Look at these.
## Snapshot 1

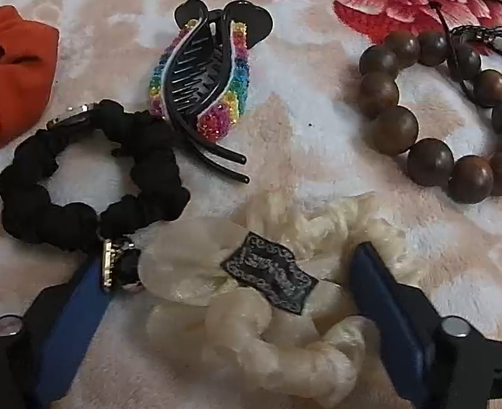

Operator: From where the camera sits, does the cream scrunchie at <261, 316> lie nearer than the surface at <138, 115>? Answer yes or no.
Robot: Yes
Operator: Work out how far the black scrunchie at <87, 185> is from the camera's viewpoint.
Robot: About 5.1 inches
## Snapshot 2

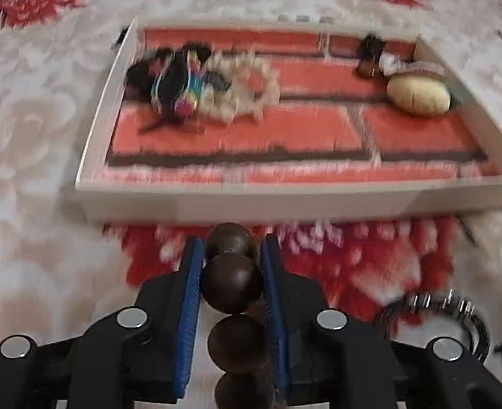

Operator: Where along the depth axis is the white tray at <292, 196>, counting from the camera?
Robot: About 8.6 inches
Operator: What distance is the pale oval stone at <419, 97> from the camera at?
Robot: About 11.8 inches
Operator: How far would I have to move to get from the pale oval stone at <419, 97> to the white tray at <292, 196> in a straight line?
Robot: About 6.8 inches
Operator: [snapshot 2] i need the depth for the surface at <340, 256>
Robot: About 9.2 inches
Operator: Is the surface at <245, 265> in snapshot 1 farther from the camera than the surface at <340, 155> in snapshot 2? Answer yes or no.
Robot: No
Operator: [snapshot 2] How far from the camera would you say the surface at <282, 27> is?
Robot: About 14.8 inches
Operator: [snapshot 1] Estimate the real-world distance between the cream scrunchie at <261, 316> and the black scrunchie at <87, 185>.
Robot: About 3.2 inches
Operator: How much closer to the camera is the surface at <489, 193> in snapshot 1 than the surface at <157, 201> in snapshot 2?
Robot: 3.1 inches
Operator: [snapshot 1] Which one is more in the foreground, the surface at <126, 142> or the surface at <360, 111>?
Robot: The surface at <126, 142>
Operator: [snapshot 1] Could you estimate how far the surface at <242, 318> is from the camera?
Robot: About 3.2 inches
